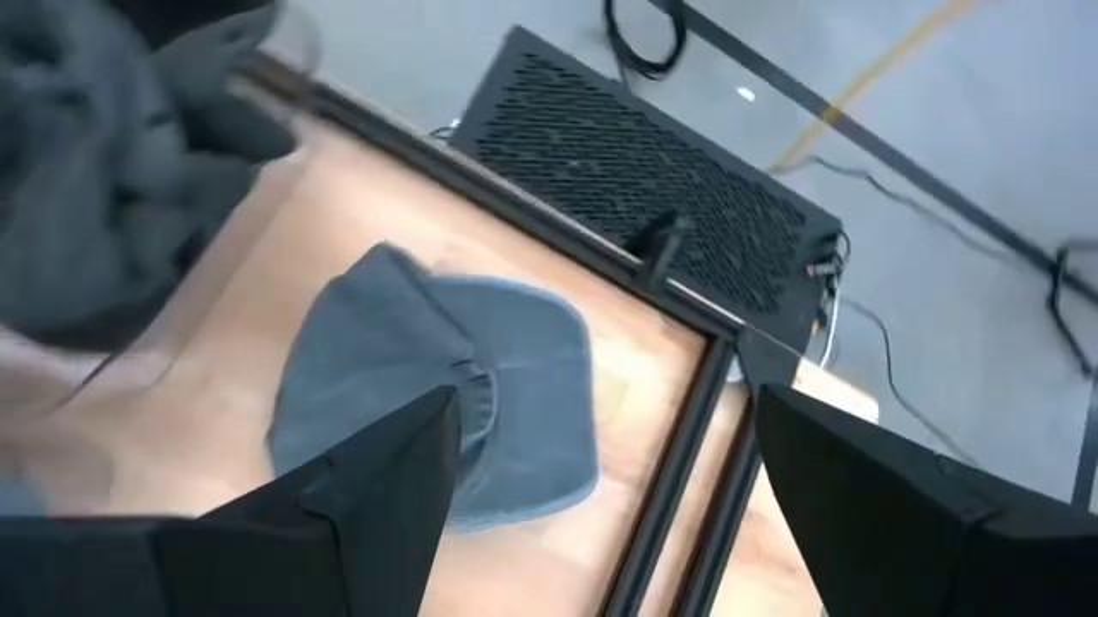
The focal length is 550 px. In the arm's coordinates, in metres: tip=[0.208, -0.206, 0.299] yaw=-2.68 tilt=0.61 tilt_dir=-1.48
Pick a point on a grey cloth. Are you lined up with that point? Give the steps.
Grey cloth: at (409, 331)
Where the gripper would land, going straight down: (463, 423)
Error right in the image ≈ -0.042 m
Error up in the image ≈ 0.061 m
Image right, in the arm's axes = (cos(yaw), sin(yaw)) = (cos(-2.68), sin(-2.68)) = (-0.895, -0.445)
Image up, in the arm's axes = (-sin(yaw), cos(yaw)) = (0.445, -0.895)
Move = error right · image right + error up · image up = -0.042 · (-0.895, -0.445) + 0.061 · (0.445, -0.895) = (0.065, -0.036) m
Target = tip + move = (0.208, -0.206) + (0.065, -0.036) = (0.273, -0.242) m
Length of the move = √(0.065² + (-0.036)²) = 0.074 m
Lined up (within 0.02 m)? 0.074 ≥ 0.02, so no
